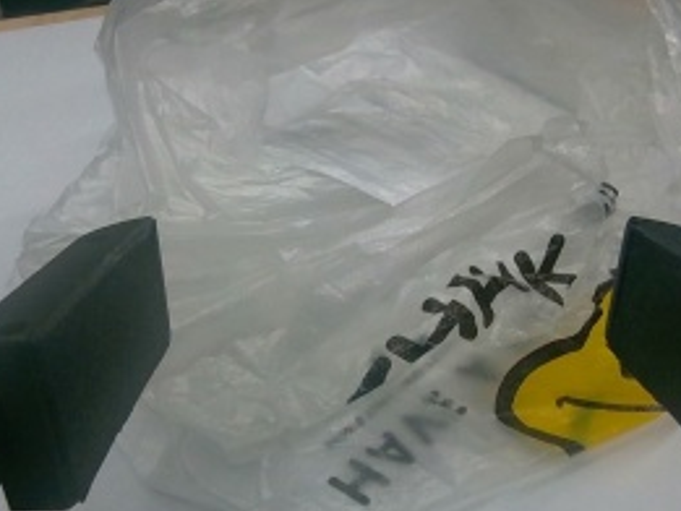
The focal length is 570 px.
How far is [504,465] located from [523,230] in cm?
8.4

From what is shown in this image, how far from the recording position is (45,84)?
351 mm

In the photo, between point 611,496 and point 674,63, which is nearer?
point 611,496

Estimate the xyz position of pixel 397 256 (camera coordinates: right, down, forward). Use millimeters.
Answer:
(18, 0, 177)

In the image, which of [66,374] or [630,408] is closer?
[66,374]

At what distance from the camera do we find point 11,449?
0.217 feet

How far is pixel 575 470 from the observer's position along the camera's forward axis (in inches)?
7.72

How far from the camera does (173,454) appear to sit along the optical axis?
0.176 meters

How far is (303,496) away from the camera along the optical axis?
17.6cm

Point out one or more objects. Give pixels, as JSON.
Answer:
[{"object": "crumpled clear plastic bag", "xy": [387, 228]}]

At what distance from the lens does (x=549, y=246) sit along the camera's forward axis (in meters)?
0.210

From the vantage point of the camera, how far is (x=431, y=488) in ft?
0.599

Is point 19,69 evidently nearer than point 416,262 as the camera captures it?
No

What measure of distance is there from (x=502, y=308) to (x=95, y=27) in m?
0.382

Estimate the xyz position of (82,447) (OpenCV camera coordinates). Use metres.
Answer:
(-0.032, 0.024, 0.071)

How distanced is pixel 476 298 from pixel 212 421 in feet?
0.291

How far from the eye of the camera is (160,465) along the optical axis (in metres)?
0.175

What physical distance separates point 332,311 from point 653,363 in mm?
99
